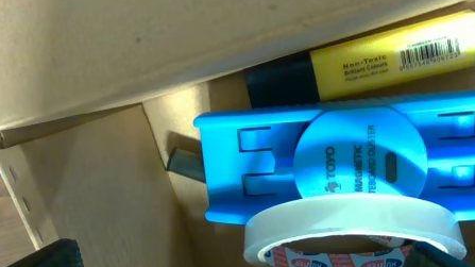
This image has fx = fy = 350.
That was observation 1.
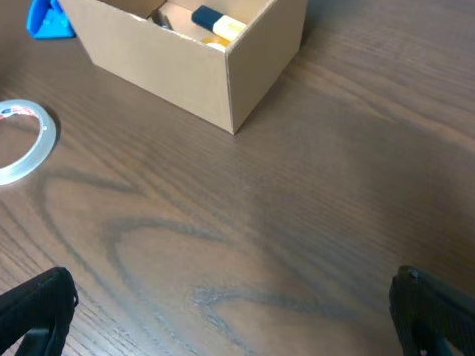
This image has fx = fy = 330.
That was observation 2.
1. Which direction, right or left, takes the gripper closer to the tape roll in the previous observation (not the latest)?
right
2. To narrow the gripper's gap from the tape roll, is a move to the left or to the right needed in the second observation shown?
left
